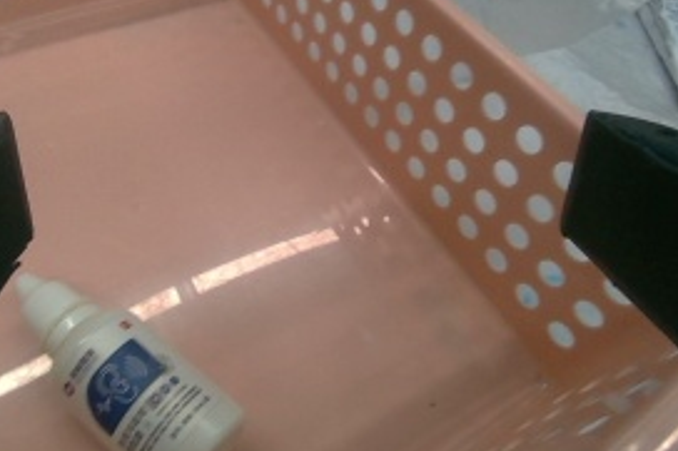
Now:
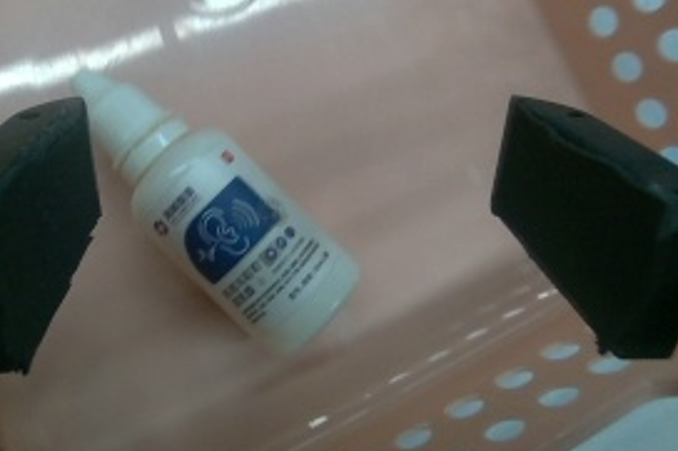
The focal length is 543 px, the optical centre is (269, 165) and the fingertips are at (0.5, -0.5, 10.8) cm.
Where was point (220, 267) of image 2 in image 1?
[114, 417]
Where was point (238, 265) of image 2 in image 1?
[128, 412]
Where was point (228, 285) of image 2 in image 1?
[121, 434]
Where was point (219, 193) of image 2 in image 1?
[115, 352]
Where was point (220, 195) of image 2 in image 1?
[115, 353]
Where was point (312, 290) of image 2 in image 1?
[192, 428]
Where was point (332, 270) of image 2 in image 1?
[212, 411]
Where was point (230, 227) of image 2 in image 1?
[122, 379]
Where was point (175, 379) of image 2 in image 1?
out of view
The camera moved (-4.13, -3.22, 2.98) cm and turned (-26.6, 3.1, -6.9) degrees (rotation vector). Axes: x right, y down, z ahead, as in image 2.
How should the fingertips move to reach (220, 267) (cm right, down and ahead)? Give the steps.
Same point in image 1: (114, 417)
Lens distortion: small
Corrected for the turn = (114, 417) rotated by (26.6, -3.1, 6.9) degrees = (84, 131)
Disparity in x = 84 - 220 = -136 px
Pixels from centre = 84 - 269 = -185 px
Depth = (focal length × move right - pixels from centre × move ahead) / disparity = (543 × (-4.13) - (-185) × 2.98) / (-136) = (-2242.59 - (-551.3)) / (-136) = -1691.29 / (-136) = 12.4 cm
Right of the camera = (x - centre x) × depth / focal length = (220 - 269) × 12.4 / 543 = -1.1 cm
Down from the camera = (y - centre y) × depth / focal length = (267 - 165) × 12.4 / 543 = 2.3 cm
From the fingertips = (right, down, depth) - fingertips = (-1.1, 2.3, 12.4) - (0.5, -0.5, 10.8) = (-1.6, 2.8, 1.6) cm
Between the fingers? no
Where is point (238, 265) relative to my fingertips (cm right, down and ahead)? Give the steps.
Same point in image 1: (128, 412)
Lens distortion: small
Corrected for the turn = (128, 412) rotated by (26.6, -3.1, 6.9) degrees = (97, 128)
Disparity in x = 97 - 238 = -141 px
Pixels from centre = 97 - 269 = -172 px
Depth = (focal length × move right - pixels from centre × move ahead) / disparity = (543 × (-4.13) - (-172) × 2.98) / (-141) = (-2242.59 - (-512.56)) / (-141) = -1730.03 / (-141) = 12.3 cm
Right of the camera = (x - centre x) × depth / focal length = (238 - 269) × 12.3 / 543 = -0.7 cm
Down from the camera = (y - centre y) × depth / focal length = (265 - 165) × 12.3 / 543 = 2.3 cm
From the fingertips = (right, down, depth) - fingertips = (-0.7, 2.3, 12.3) - (0.5, -0.5, 10.8) = (-1.2, 2.8, 1.5) cm
Between the fingers? no
